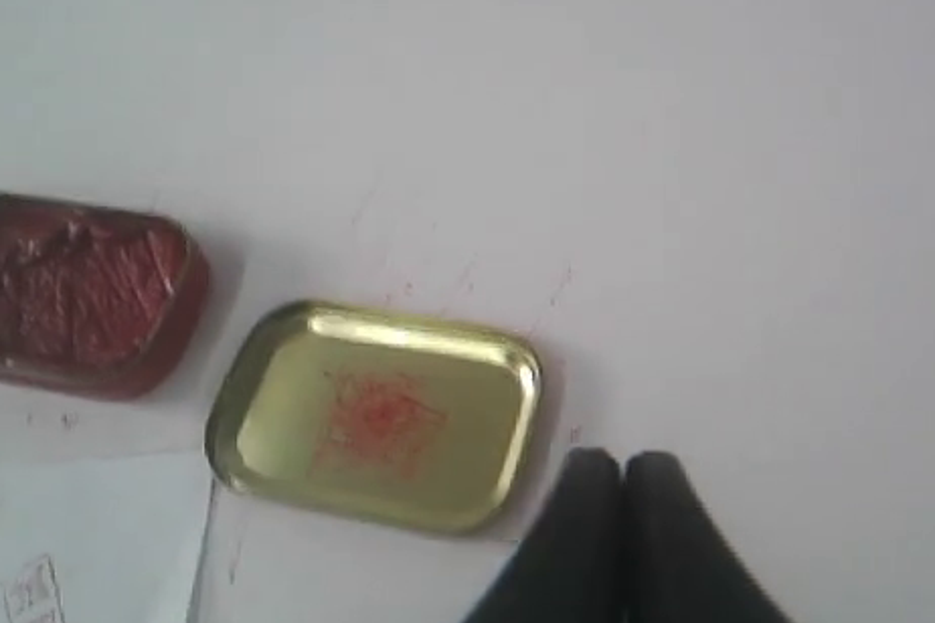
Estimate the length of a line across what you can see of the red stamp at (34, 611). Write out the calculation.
Actual span ≈ 2.0 cm
Opposite edges: (9, 617), (58, 606)
Apparent span = √((58 − 9)² + (617 − 606)²) = 50 px
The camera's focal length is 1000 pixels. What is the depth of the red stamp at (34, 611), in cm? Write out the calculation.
Depth = focal length × actual span ÷ apparent span = 1000 × 2.0 ÷ 50 = 40.0 cm
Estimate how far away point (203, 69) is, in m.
0.550
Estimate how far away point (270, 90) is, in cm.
53.7
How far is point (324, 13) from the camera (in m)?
0.562
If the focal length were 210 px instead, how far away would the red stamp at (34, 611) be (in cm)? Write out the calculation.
Depth = focal length × actual span ÷ apparent span = 210 × 2.0 ÷ 50 = 8.4 cm
